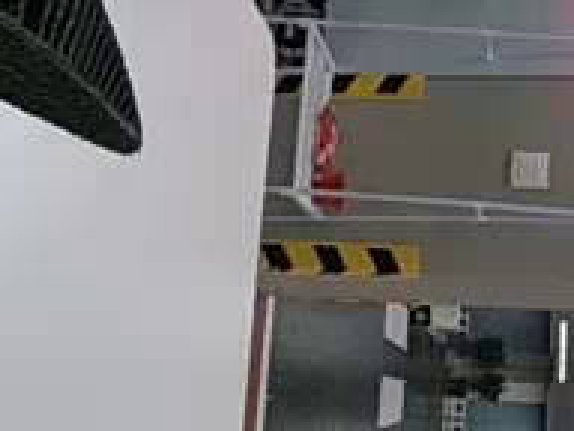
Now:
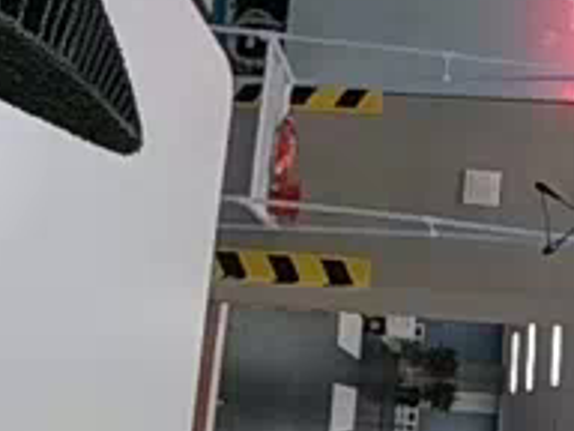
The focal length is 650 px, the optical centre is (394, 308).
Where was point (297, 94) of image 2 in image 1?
[337, 82]
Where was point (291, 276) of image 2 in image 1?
[338, 267]
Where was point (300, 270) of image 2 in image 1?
[347, 260]
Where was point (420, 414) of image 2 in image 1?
[468, 405]
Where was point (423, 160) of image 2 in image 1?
[467, 143]
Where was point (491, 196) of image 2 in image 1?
[540, 177]
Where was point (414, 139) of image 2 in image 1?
[457, 122]
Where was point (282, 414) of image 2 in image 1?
[331, 407]
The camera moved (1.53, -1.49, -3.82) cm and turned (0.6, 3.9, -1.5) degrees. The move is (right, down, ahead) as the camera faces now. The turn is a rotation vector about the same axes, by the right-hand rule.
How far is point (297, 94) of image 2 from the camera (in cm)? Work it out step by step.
Same point in image 1: (337, 82)
Lens distortion: small
Without the rotation = (337, 82) rotated by (-0.6, -3.9, 1.5) degrees = (298, 86)
Parallax in y = 86 − 94 = -8 px, too small to triangulate
Depth ≈ 236.6 cm
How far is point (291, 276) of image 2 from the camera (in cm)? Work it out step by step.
Same point in image 1: (338, 267)
Lens distortion: small
Without the rotation = (338, 267) rotated by (-0.6, -3.9, 1.5) degrees = (294, 271)
Parallax in y = 271 − 276 = -5 px, too small to triangulate
Depth ≈ 229.1 cm
